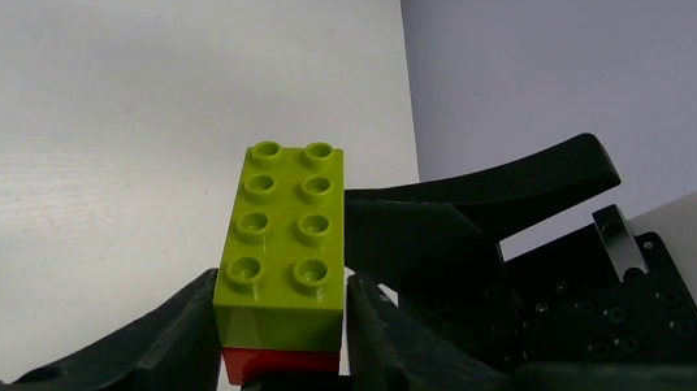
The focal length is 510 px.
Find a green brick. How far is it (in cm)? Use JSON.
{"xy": [278, 290], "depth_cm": 12.3}
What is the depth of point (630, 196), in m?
0.601
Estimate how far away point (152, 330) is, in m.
0.097
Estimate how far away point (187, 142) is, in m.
0.410
